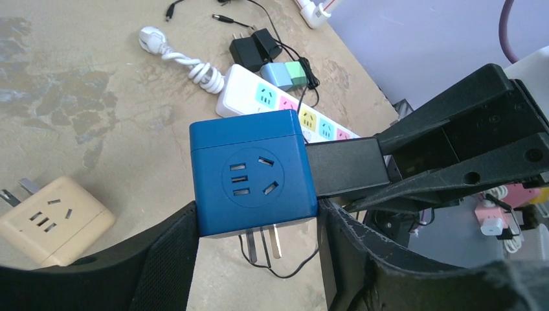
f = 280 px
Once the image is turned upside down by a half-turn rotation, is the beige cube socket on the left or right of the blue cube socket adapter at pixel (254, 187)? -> right
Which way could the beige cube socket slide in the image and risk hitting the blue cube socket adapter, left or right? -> right
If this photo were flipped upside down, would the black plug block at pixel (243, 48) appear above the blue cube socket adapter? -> no
